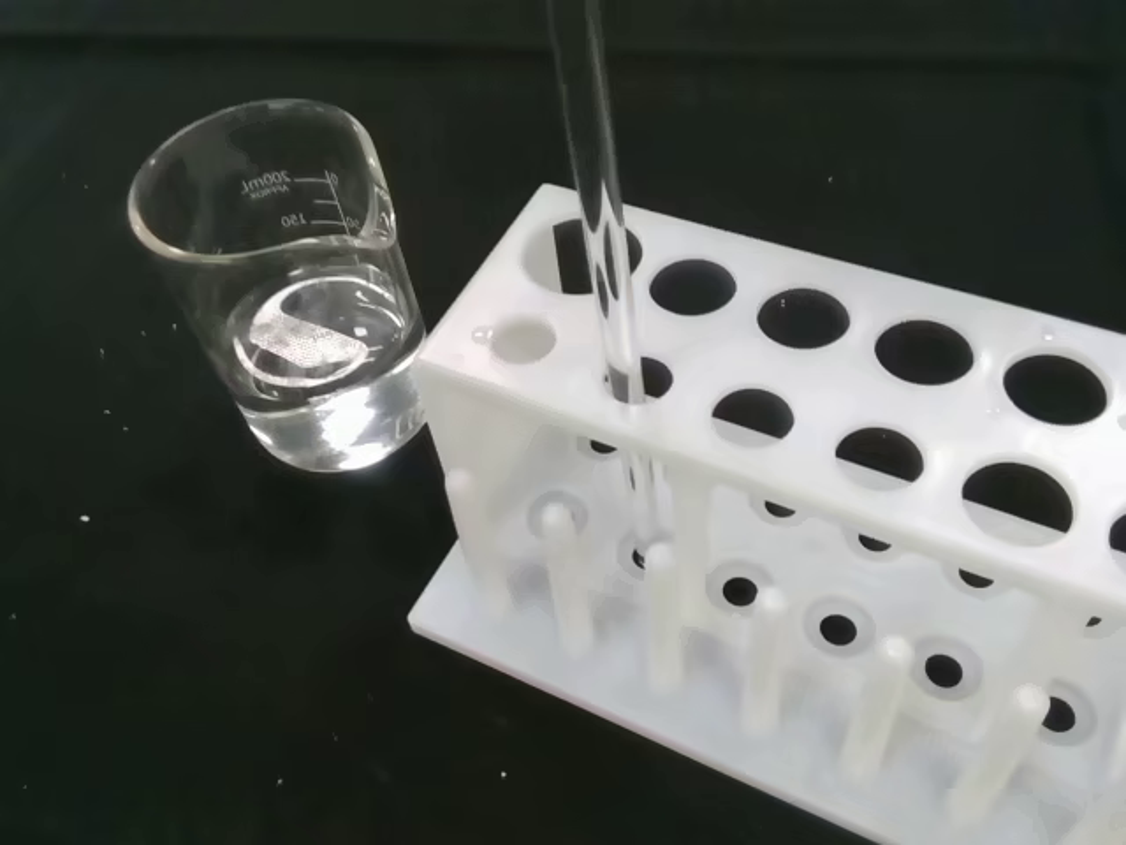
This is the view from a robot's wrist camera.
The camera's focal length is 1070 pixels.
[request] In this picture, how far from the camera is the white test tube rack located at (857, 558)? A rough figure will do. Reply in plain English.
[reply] It's roughly 31 cm from the lens.
